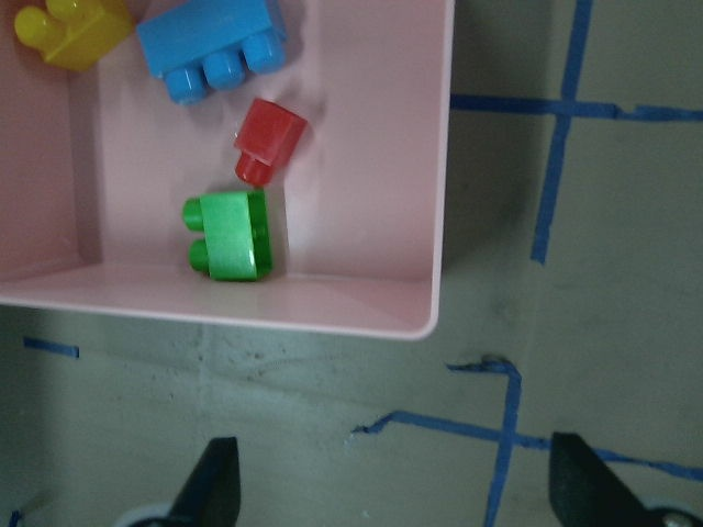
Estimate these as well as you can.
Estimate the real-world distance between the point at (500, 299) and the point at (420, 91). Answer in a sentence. I get 15.6 centimetres.
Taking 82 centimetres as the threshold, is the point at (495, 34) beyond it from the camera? no
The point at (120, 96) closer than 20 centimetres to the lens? no
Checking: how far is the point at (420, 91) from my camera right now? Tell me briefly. About 35.1 centimetres.
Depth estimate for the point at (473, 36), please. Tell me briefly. Maybe 34.0 centimetres.
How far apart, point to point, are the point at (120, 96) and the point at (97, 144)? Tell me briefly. 4.4 centimetres or so.
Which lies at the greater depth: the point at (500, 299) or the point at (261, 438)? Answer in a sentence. The farther one is the point at (261, 438).
